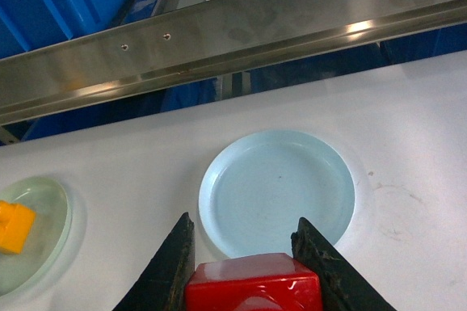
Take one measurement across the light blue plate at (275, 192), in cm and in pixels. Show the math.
True span ~ 18.2 cm
Edge pixels: (198, 196), (353, 189)
Span in the image = sqrt((353 - 198)**2 + (196 - 189)**2) = 155 px
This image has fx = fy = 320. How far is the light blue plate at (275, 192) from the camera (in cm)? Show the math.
Distance = focal length * true span / span in the image = 320 * 18.2 / 155 = 37.6 cm
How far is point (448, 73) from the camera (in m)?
0.433
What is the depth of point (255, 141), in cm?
43.9
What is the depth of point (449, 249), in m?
0.316
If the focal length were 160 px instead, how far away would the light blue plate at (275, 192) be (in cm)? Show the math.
Distance = focal length * true span / span in the image = 160 * 18.2 / 155 = 18.8 cm
